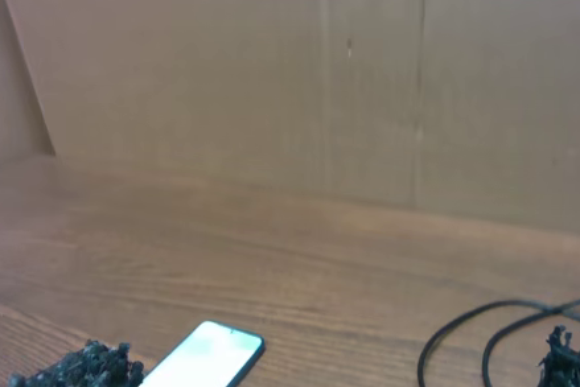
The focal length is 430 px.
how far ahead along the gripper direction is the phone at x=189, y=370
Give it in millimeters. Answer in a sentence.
Looking down the gripper's axis, the fingertips are behind the phone at x=189, y=370 by 209 mm.
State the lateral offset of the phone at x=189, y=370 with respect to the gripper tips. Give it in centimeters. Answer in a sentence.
Centering the tool tip on the phone at x=189, y=370 calls for a sideways translation of 13 cm to the left.
